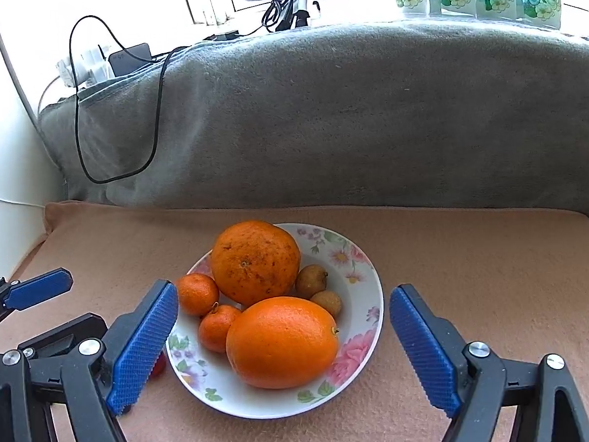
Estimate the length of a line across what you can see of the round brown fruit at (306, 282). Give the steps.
Physical size ≈ 2.9 cm
Edges: (296, 289), (326, 271)
Size in pixels = √((326 - 296)² + (289 - 271)²) = 35 px
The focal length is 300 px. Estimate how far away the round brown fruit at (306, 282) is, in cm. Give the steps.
Depth = focal length · physical size / size in pixels = 300 · 2.9 / 35 = 24.9 cm
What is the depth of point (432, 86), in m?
0.20
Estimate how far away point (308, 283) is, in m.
0.24
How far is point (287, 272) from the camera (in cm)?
23.5
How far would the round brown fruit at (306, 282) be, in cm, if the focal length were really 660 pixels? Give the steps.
Depth = focal length · physical size / size in pixels = 660 · 2.9 / 35 = 54.7 cm
